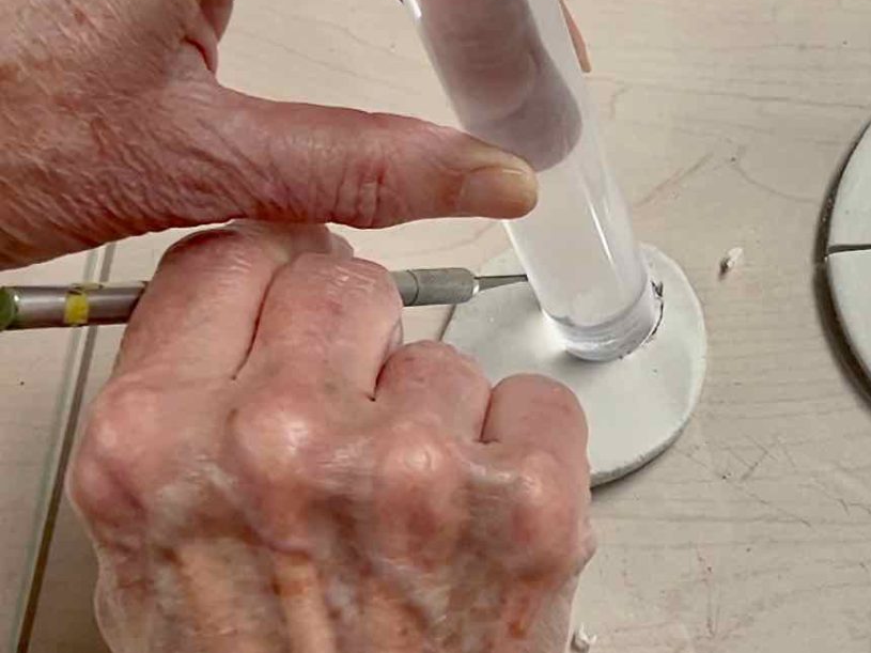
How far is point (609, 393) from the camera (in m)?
0.560
